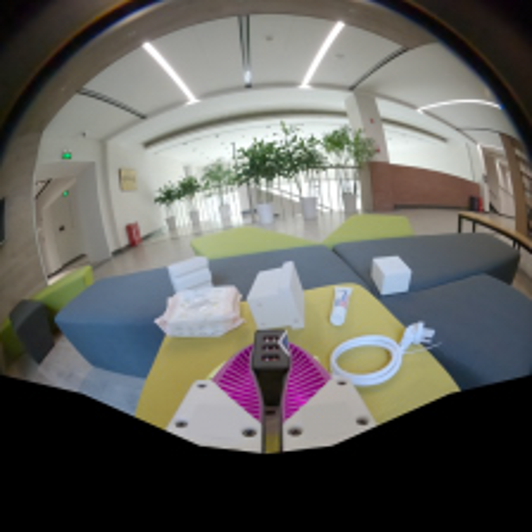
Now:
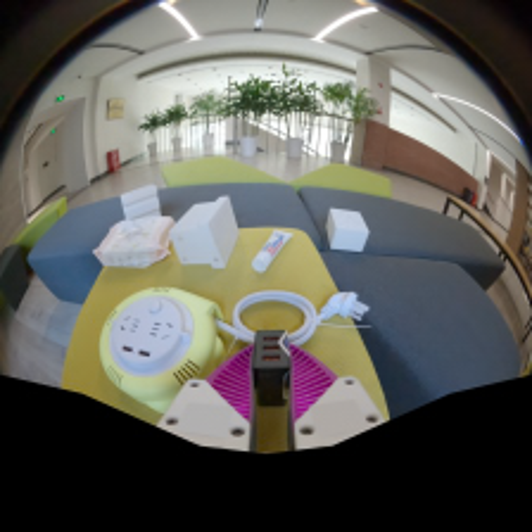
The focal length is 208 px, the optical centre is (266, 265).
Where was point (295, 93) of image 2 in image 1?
[299, 151]
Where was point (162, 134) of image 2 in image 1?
[178, 207]
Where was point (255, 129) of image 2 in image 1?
[268, 195]
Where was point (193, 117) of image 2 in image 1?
[206, 189]
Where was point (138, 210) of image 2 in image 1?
[190, 281]
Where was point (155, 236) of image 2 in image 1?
[226, 305]
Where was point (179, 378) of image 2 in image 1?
hidden
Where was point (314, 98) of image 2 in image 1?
[317, 152]
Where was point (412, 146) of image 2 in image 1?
[414, 175]
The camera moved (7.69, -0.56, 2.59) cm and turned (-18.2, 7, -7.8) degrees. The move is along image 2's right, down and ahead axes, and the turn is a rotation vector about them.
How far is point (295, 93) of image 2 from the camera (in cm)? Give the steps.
In image 1: (299, 151)
Lens distortion: too large to triangulate
Estimated depth ≈ 273.3 cm
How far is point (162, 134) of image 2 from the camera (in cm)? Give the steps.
In image 1: (178, 207)
Lens distortion: too large to triangulate
Estimated depth ≈ 432.6 cm
